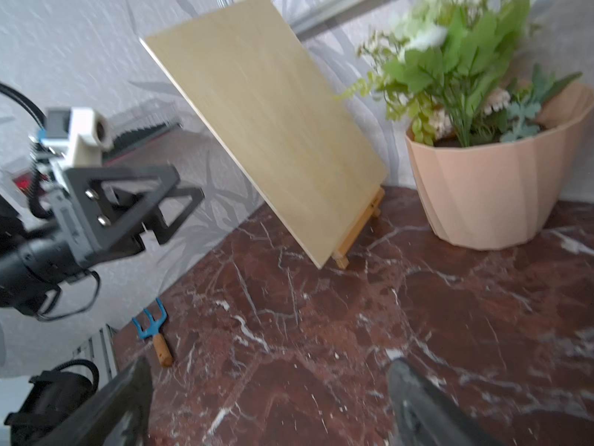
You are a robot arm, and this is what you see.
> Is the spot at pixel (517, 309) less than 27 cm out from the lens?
No
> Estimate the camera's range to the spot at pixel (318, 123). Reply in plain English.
Along the camera's viewing axis, the spot at pixel (318, 123) is 51.9 cm out.
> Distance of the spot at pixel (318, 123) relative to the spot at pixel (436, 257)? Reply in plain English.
Taking depth into account, the spot at pixel (436, 257) and the spot at pixel (318, 123) are 31.7 cm apart.
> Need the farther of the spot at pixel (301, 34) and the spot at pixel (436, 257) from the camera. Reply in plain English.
As for the spot at pixel (301, 34) and the spot at pixel (436, 257), the farther away is the spot at pixel (301, 34).
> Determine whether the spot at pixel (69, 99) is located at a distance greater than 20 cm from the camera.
Yes
